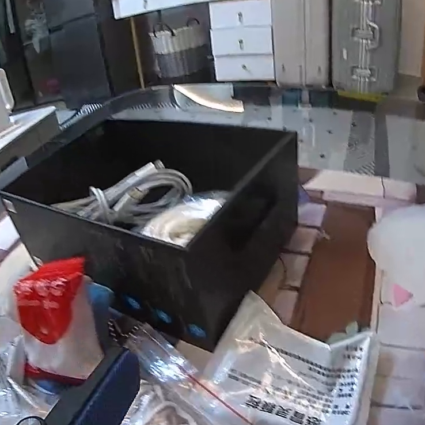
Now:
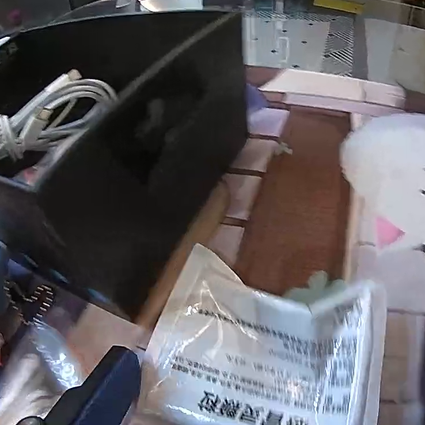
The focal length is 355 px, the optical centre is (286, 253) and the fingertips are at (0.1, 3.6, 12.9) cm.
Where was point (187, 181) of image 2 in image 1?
[260, 256]
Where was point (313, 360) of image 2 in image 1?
[328, 379]
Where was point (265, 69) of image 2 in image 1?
[306, 170]
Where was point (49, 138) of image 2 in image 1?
[134, 213]
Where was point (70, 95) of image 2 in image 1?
[157, 181]
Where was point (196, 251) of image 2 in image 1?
[249, 296]
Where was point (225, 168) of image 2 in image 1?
[282, 249]
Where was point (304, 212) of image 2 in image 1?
[340, 281]
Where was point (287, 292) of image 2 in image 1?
[330, 335]
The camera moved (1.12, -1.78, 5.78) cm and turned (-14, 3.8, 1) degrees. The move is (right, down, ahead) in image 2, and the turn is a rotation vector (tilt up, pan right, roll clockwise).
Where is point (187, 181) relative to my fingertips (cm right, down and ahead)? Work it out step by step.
Same point in image 1: (260, 256)
Lens distortion: too large to triangulate
Estimated depth ≈ 13.6 cm
Right of the camera ≈ -4.0 cm
Down from the camera ≈ -2.9 cm
Offset = (right, down, depth) - fingertips = (-4.0, -2.9, 13.6) - (0.1, 3.6, 12.9) = (-4.1, -6.5, 0.7) cm
Would closing now pinch that exact spot? no
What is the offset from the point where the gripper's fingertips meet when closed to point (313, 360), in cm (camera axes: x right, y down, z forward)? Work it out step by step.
Same point in image 1: (328, 379)
Lens distortion: small
Corrected for the turn = (328, 379) rotated by (14, -3.8, -1) degrees = (304, 287)
Disparity in y = 287 - 360 = -73 px
Pixels from centre = 287 - 253 = 34 px
Depth = (focal length × move down - pixels from centre × move ahead) / disparity = (355 × (-1.78) - 34 × 5.78) / (-73) = (-631.9 - 196.52) / (-73) = -828.42 / (-73) = 11.3 cm
Right of the camera = (x - centre x) × depth / focal length = (313 - 286) × 11.3 / 355 = 0.9 cm
Down from the camera = (y - centre y) × depth / focal length = (360 - 253) × 11.3 / 355 = 3.4 cm
Offset = (right, down, depth) - fingertips = (0.9, 3.4, 11.3) - (0.1, 3.6, 12.9) = (0.8, -0.2, -1.6) cm
Would closing now pinch that exact spot? yes
